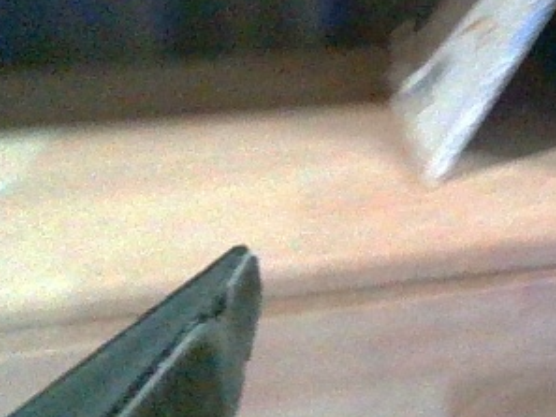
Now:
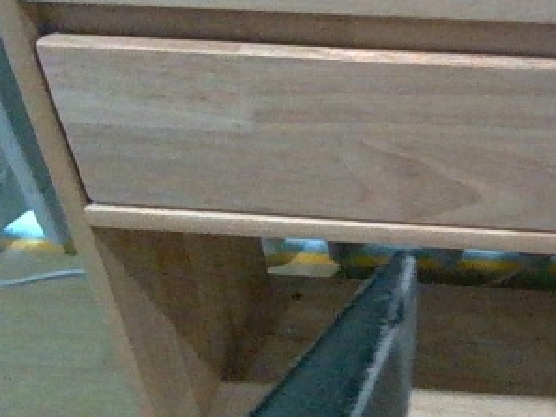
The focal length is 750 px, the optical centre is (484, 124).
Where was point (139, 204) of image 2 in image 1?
out of view
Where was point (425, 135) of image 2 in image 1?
out of view
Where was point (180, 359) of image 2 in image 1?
out of view
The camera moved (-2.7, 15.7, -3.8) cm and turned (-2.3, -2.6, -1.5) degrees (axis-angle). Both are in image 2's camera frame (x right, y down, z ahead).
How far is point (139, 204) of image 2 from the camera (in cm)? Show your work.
Match in image 1: out of view, so can't triangulate
Estimated depth: about 52.2 cm
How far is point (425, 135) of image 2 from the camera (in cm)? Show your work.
Match in image 1: out of view, so can't triangulate
Estimated depth: about 47.5 cm
